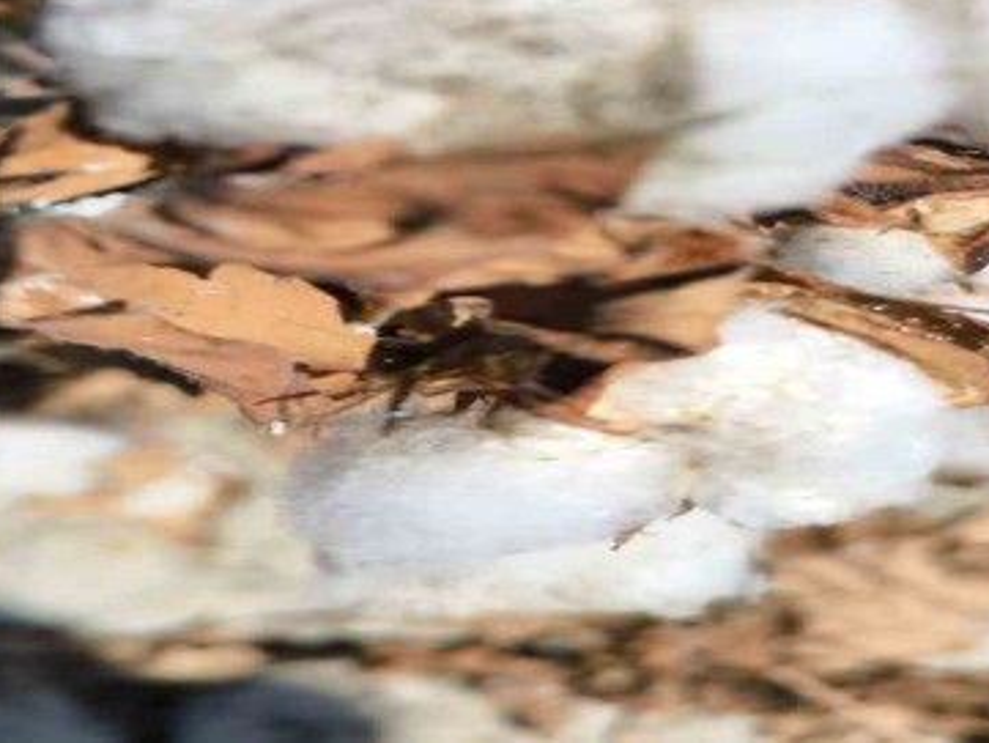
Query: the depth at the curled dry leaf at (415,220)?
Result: The curled dry leaf at (415,220) sits about 9.2 inches away.
